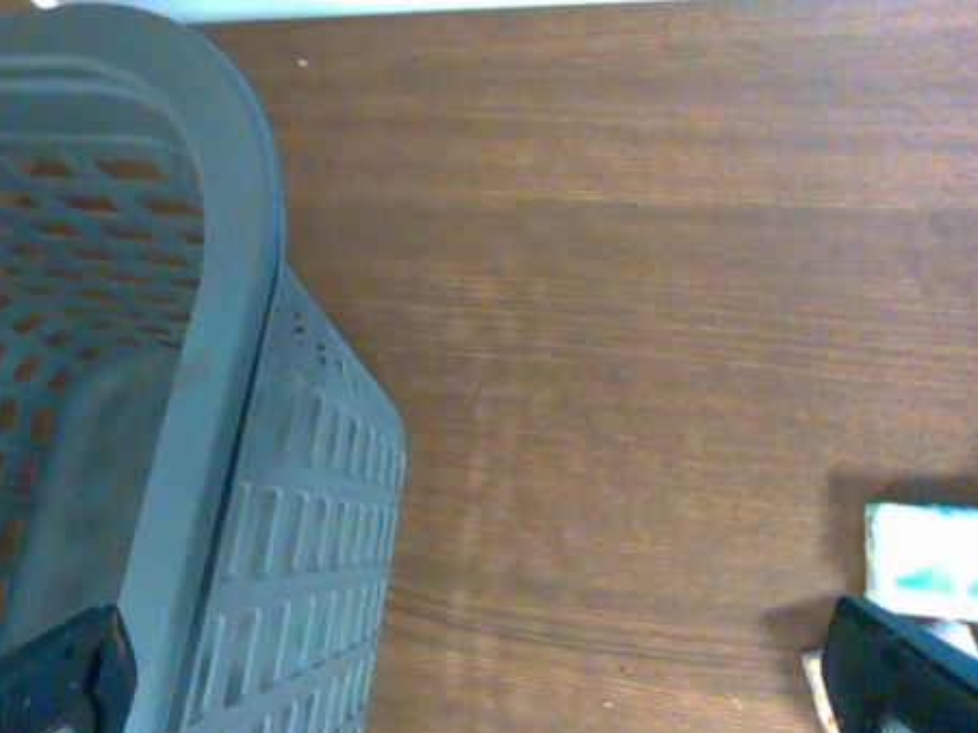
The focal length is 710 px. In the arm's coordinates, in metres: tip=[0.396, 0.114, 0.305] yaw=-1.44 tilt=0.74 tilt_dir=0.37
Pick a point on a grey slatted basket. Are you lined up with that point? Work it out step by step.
Grey slatted basket: pixel (94, 419)
Going straight down, the gripper lands at: (598, 593)
Error right in the picture ≈ -0.317 m
Error up in the picture ≈ 0.104 m
Picture right, in the arm's axes = (cos(yaw), sin(yaw)) = (cos(-1.44), sin(-1.44)) = (0.130, -0.991)
Picture up, in the arm's axes = (-sin(yaw), cos(yaw)) = (0.991, 0.130)
Move = error right × picture right + error up × picture up = -0.317 × (0.130, -0.991) + 0.104 × (0.991, 0.130) = (0.062, 0.328) m
Goal = tip + move = (0.396, 0.114) + (0.062, 0.328) = (0.458, 0.442) m
Length of the move = √(0.062² + 0.328²) = 0.334 m
Lined up (within 0.02 m)? 0.334 ≥ 0.02, so no
